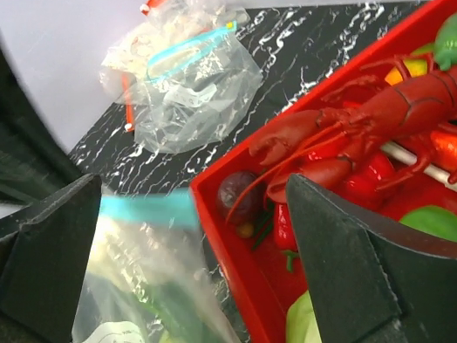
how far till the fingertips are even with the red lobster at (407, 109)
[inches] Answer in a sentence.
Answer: The along-axis distance from the fingertips to the red lobster at (407, 109) works out to 5.4 in.
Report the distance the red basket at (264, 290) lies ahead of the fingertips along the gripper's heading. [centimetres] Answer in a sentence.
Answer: Projected onto the approach axis, the distance from the fingertips to the red basket at (264, 290) comes to 2.1 cm.
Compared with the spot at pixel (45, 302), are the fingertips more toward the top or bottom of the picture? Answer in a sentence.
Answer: The fingertips are nearer the top of the picture than the spot at pixel (45, 302).
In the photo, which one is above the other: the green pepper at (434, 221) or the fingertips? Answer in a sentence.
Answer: The fingertips appear above the green pepper at (434, 221) in the photo.
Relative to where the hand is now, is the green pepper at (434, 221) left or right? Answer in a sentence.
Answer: Horizontally, the green pepper at (434, 221) is offset from the gripper to the right.
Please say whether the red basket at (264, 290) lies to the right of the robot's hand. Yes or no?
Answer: Yes
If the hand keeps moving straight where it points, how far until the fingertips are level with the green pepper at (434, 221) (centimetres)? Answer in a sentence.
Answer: Depth-wise, along the approach, the green pepper at (434, 221) lies in front of the fingers by 3.3 cm.
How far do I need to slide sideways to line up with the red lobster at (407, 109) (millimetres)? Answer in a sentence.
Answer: In the left-right direction, the red lobster at (407, 109) is displaced from the claw by 194 mm to the right.
